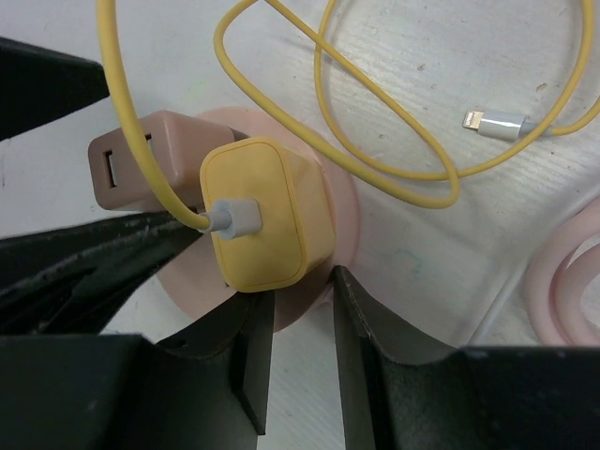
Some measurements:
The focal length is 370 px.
Point (450, 159) is at a depth of 6 in.
In the real scene, point (24, 67) and point (416, 119) are separated by 5 in, point to point.
Comparing how far point (75, 177) and point (357, 216) are from the camera, the farther is point (75, 177).
Out of point (369, 60) and point (24, 67), the one further from the camera is point (369, 60).
In this image, the depth of point (464, 52) is roughly 6 in.
